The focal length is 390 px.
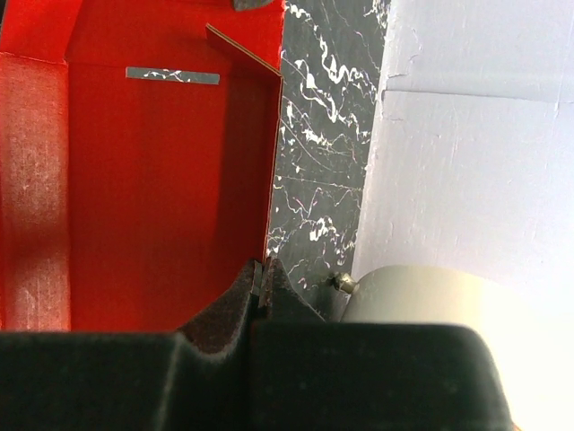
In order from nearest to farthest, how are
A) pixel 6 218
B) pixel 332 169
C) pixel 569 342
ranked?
1. pixel 6 218
2. pixel 332 169
3. pixel 569 342

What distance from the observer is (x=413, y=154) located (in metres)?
0.583

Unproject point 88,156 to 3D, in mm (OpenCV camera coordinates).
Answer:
(-76, -22, 147)

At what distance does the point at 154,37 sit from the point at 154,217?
0.065m

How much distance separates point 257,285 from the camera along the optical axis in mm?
110

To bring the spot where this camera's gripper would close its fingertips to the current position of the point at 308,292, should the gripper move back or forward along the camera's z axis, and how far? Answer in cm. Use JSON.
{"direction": "forward", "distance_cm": 28.9}

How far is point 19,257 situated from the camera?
135 millimetres

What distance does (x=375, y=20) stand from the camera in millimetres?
510

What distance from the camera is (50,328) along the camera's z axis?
148 millimetres

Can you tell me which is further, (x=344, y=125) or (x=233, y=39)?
(x=344, y=125)

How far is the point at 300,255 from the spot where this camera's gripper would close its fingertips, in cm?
25.1

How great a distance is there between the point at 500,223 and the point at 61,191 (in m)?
0.543

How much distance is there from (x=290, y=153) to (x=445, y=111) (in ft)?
1.097

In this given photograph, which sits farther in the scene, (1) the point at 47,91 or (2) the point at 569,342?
(2) the point at 569,342

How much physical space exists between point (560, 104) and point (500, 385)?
0.599m

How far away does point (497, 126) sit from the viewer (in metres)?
0.535

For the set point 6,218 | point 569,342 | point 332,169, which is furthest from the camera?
point 569,342

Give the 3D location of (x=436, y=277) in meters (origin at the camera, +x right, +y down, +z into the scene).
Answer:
(0.176, 0.073, 0.460)

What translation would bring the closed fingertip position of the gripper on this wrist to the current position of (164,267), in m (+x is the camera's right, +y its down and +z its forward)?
(-0.039, 0.001, 0.003)

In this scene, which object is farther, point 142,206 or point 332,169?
point 332,169

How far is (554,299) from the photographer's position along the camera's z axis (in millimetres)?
507

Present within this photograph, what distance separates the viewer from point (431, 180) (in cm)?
57.3

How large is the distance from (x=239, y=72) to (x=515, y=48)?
1.746 feet

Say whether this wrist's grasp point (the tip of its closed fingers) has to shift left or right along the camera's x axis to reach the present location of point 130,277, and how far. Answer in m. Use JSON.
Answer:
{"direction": "left", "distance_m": 0.053}

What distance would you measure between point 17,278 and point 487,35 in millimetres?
611

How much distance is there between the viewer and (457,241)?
55.8 centimetres

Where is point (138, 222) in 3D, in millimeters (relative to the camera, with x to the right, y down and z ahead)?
(-58, 3, 150)
